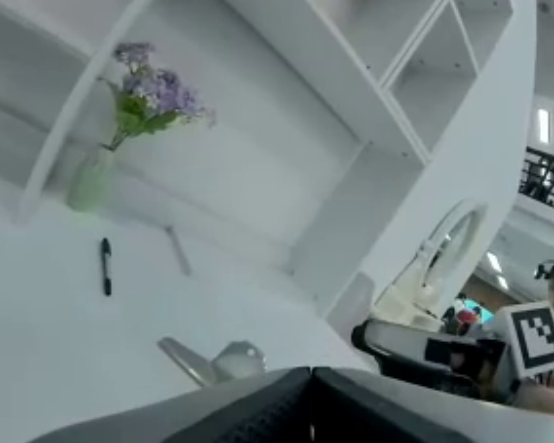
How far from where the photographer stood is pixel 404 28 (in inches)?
22.15

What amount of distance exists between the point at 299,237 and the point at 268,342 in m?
0.501

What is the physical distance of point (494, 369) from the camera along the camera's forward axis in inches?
7.57

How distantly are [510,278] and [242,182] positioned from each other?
628.8 centimetres

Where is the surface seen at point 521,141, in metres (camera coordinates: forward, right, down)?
(1.678, 1.757, -0.599)

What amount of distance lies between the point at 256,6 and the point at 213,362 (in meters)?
0.642

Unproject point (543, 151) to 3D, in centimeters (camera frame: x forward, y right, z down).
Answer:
(399.1, 473.0, -130.8)

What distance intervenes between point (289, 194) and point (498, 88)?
4.376ft

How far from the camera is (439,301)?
6.101 ft

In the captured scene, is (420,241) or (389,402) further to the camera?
(420,241)

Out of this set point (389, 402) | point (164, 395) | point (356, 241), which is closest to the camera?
point (389, 402)

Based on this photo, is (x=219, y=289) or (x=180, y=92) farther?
(x=219, y=289)

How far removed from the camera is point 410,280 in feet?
4.918

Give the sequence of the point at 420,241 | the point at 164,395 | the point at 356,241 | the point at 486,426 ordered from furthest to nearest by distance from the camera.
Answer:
the point at 420,241 > the point at 356,241 > the point at 164,395 > the point at 486,426

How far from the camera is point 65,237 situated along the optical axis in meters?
0.420

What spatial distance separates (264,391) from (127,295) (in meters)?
0.384

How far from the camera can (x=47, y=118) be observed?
0.507 meters

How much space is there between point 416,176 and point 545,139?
5.836m

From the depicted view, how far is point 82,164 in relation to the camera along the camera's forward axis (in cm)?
49.1

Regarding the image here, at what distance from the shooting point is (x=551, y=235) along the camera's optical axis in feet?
10.888

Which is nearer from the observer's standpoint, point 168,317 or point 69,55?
point 168,317

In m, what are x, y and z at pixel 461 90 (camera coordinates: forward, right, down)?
(0.733, 0.538, -0.396)

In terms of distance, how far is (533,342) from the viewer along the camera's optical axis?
0.617 ft
